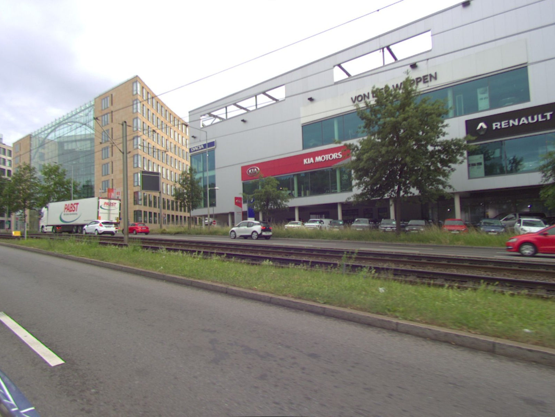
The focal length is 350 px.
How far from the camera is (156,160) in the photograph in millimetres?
74695

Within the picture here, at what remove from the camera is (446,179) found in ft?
87.9

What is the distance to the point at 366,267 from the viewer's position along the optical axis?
9810 mm

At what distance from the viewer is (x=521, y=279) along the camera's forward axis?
7.53m

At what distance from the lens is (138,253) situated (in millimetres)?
11658

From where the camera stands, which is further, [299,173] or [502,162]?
[299,173]

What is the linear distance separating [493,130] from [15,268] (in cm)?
3351

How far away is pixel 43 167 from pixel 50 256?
56.9 m

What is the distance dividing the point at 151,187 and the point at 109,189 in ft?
113

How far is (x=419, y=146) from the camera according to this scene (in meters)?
22.9

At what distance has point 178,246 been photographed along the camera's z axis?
18820mm

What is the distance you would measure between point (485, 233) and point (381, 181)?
23.1ft

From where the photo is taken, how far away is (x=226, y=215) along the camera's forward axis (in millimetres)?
58339

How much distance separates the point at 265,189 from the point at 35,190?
210 feet

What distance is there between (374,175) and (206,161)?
20.3m

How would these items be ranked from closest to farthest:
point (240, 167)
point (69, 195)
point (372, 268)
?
point (372, 268) < point (240, 167) < point (69, 195)

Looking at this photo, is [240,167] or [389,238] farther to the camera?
[240,167]

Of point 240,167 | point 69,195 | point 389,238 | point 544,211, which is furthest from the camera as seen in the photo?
point 69,195

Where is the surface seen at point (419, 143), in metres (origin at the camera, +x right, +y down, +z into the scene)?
(9.44, -4.20, 23.14)

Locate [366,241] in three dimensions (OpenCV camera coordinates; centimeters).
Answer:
(641, 232, 2513)

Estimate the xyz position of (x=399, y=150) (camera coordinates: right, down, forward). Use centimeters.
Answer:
(788, -365, 2253)

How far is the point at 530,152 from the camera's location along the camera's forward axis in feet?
92.2
